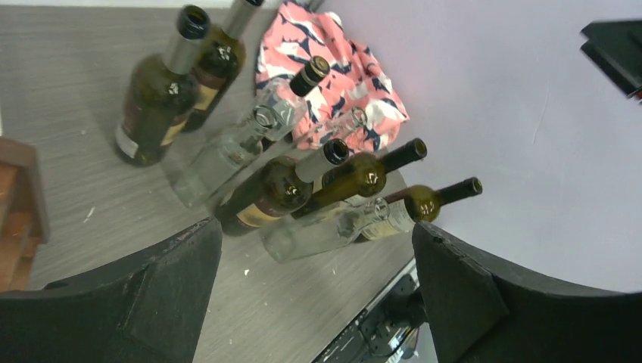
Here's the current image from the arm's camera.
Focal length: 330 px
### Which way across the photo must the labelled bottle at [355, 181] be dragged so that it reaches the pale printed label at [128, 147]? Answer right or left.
left

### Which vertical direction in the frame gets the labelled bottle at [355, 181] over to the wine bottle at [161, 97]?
up

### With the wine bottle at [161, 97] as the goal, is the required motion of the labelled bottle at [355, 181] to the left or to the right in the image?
left

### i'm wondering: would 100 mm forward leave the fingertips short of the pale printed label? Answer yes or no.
yes

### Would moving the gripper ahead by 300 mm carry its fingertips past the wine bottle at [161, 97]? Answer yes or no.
yes

